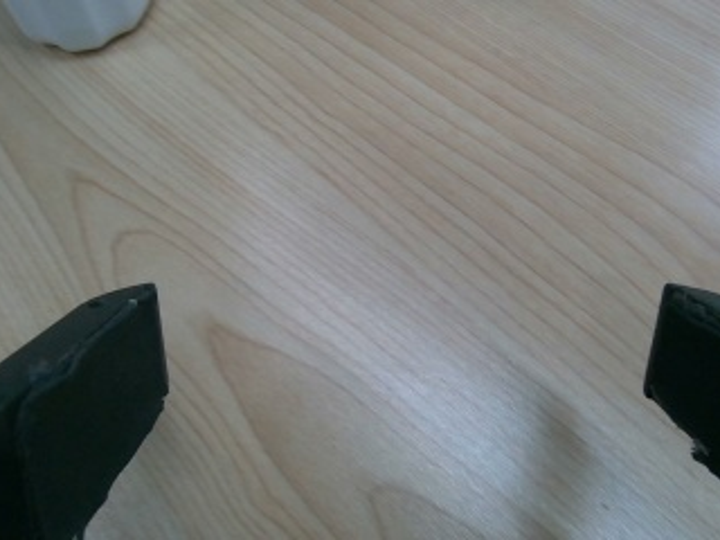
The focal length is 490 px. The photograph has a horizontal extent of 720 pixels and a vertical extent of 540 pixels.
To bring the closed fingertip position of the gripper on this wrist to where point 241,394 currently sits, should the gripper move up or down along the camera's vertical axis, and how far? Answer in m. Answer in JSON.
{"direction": "down", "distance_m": 0.022}

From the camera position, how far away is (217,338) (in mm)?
126

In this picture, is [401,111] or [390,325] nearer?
[390,325]

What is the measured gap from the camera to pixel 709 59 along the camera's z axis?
0.593 ft

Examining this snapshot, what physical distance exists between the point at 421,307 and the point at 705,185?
3.96 inches

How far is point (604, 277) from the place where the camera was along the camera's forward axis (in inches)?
5.34

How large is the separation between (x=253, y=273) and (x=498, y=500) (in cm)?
8.3

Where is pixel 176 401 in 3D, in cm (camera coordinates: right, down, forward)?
(-4.5, 3.2, 11.8)

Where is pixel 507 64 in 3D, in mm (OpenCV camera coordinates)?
(54, -76, 179)

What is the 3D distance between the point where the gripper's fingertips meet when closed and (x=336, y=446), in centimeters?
3.6

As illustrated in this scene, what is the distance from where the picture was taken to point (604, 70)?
178 mm

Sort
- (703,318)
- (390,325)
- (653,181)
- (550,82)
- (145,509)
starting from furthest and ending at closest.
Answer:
(550,82), (653,181), (390,325), (145,509), (703,318)

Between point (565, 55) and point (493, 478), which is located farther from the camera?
point (565, 55)

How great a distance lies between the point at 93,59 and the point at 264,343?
136mm

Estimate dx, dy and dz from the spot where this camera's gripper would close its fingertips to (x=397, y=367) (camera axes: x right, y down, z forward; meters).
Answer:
(0.000, 0.016, 0.010)

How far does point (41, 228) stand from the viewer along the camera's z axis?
144 millimetres

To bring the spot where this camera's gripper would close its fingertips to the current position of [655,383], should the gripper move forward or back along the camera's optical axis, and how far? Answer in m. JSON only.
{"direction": "back", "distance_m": 0.029}

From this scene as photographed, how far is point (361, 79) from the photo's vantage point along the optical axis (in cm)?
17.5

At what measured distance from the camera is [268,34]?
0.188 metres

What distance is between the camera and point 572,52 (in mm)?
183

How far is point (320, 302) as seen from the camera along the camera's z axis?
13.1 cm

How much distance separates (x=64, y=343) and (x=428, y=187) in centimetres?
11.1

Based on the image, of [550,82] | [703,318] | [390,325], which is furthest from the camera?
[550,82]

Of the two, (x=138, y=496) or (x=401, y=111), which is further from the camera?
(x=401, y=111)

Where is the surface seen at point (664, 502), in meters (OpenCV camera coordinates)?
(0.069, 0.052, 0.109)

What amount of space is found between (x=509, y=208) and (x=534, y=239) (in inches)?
0.49

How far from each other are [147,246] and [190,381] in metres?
0.044
